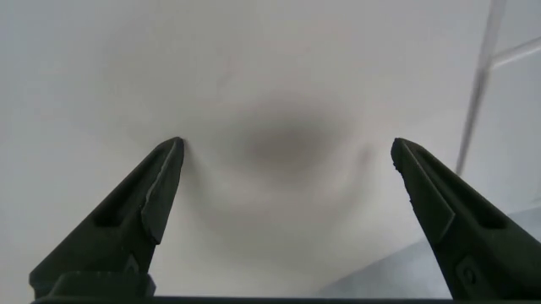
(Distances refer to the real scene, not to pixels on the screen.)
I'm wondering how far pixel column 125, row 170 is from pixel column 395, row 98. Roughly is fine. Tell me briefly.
Just about 0.16 meters.
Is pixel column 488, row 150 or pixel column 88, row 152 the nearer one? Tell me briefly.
The closer one is pixel column 88, row 152.
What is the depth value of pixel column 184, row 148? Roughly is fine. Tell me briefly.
0.16 meters, roughly.
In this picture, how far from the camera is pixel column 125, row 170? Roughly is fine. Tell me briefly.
Somewhere near 0.16 meters.
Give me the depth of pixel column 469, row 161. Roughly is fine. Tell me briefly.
Somewhere near 0.22 meters.
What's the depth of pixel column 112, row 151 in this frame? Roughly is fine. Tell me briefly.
About 0.15 meters.
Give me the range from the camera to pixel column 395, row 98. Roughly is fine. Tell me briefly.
It's 0.15 meters away.
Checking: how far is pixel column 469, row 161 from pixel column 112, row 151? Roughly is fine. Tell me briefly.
Roughly 0.25 meters in a straight line.
